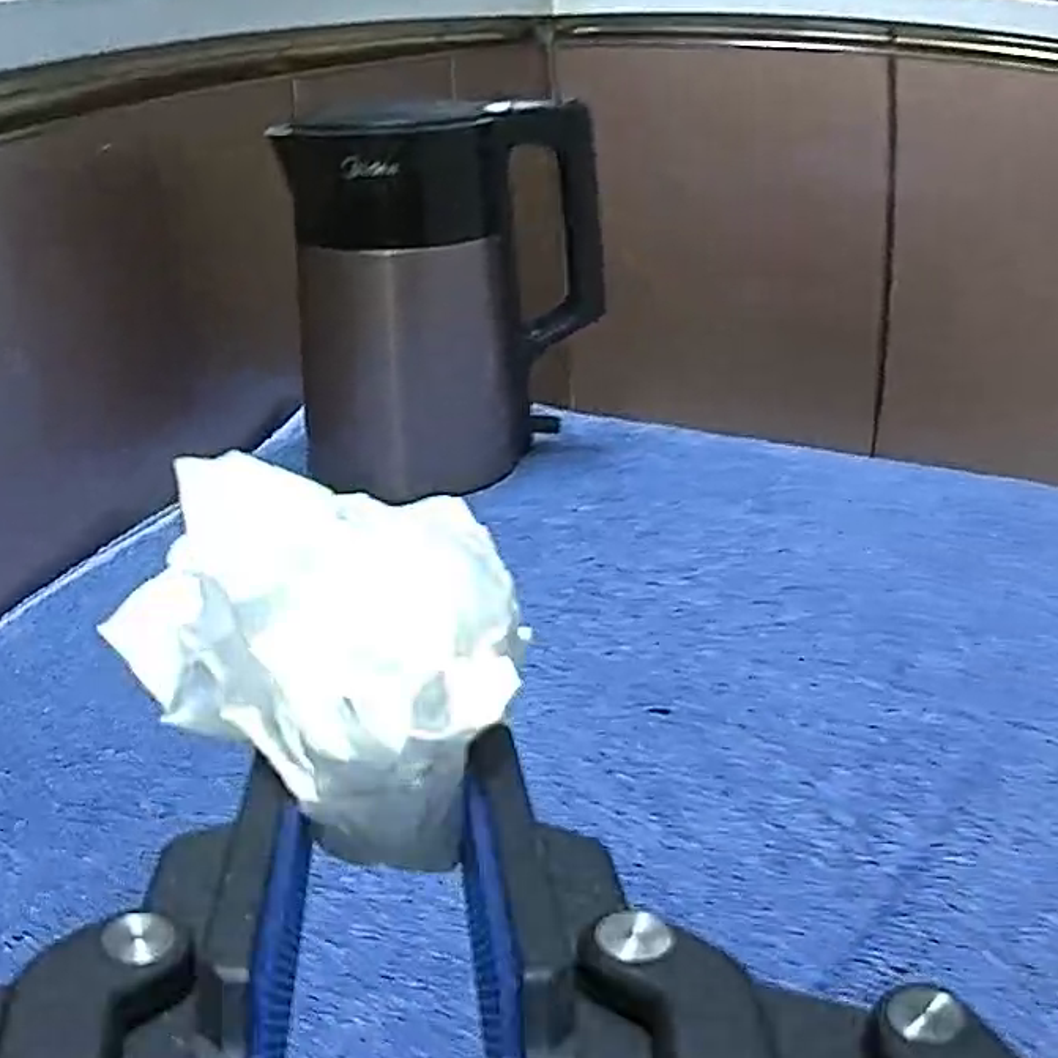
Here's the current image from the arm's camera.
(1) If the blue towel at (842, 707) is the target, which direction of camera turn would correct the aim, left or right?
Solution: Right
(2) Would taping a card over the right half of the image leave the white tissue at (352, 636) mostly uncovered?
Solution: Yes
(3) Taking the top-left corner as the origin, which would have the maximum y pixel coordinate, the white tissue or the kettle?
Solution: The white tissue
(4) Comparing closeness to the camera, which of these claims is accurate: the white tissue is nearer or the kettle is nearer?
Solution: The white tissue is nearer
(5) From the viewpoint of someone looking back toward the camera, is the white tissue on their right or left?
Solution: Right
